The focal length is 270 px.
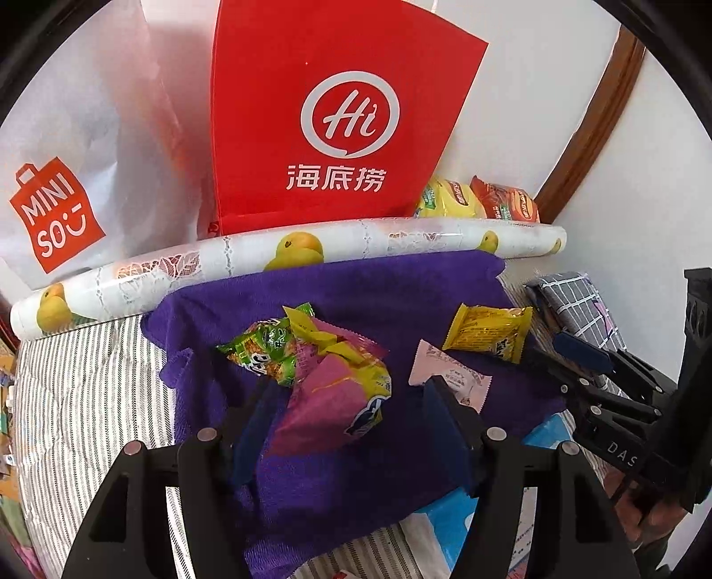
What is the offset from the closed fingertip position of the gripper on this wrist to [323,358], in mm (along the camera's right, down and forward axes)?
(-15, -8, 19)

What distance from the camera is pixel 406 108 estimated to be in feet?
0.617

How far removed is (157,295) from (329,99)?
0.683ft

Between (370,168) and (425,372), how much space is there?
0.192 meters

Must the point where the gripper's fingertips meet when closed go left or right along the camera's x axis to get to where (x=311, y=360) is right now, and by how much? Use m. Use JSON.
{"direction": "left", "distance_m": 0.022}

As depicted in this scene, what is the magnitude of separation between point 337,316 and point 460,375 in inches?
4.75

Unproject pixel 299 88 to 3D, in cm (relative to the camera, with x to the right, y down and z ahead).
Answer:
(-3.8, -16.3, 15.0)

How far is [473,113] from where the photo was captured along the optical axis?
12.36 inches

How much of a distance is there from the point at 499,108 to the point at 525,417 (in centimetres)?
45.3

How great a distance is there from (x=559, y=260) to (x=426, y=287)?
16.61 inches

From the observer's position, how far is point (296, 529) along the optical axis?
0.431 feet

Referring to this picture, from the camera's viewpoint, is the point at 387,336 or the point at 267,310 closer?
the point at 267,310

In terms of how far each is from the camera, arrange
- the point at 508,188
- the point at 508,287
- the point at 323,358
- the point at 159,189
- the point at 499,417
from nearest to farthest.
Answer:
the point at 323,358
the point at 159,189
the point at 499,417
the point at 508,287
the point at 508,188

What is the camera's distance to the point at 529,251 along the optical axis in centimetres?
38.4

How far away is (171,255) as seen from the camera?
7.17 inches

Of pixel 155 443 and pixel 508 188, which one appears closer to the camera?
pixel 155 443

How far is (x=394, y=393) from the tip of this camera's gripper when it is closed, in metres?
0.099

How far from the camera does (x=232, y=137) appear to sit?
16.8 centimetres

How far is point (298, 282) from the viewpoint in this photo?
0.757ft

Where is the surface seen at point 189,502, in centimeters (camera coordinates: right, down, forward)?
(-3.8, 4.5, 4.4)

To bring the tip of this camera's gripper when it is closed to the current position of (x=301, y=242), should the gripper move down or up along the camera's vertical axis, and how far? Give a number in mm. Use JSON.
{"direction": "up", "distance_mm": 90}

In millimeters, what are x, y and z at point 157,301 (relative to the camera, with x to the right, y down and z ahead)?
(-162, -7, 186)

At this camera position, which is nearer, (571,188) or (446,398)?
(446,398)

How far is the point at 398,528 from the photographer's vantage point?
0.506 ft

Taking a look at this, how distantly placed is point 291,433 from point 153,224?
0.204m

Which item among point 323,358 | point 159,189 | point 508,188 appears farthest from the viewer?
point 508,188

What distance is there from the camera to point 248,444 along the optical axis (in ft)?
0.249
